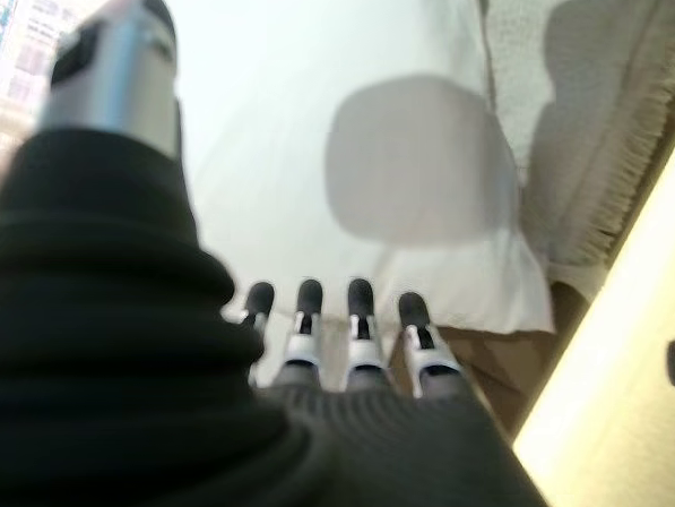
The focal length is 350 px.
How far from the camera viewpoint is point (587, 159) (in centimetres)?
35.8

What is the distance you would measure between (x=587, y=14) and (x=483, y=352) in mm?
343

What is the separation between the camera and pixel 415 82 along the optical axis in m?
0.31

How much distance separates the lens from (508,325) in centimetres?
35.6

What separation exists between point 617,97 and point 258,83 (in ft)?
1.15

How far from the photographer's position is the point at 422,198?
314 millimetres

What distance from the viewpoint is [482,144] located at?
1.044ft

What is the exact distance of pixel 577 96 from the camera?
1.146ft

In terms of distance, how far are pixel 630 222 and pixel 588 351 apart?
0.15m

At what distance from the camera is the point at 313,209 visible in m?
0.33

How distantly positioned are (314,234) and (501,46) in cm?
25.6

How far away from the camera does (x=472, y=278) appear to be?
32.7 cm

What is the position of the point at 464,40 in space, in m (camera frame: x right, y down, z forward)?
(0.114, -0.194, 0.327)

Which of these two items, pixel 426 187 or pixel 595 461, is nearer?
pixel 426 187

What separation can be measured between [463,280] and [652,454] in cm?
34.4

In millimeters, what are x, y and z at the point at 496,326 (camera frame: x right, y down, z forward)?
(151, 69, 357)

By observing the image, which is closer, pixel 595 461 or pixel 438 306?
pixel 438 306

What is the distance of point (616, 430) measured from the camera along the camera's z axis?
0.47 m

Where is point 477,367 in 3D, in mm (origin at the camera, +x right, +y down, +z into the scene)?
(153, 125, 414)

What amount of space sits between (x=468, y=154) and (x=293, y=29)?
21.5 centimetres

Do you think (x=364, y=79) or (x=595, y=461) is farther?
(x=595, y=461)
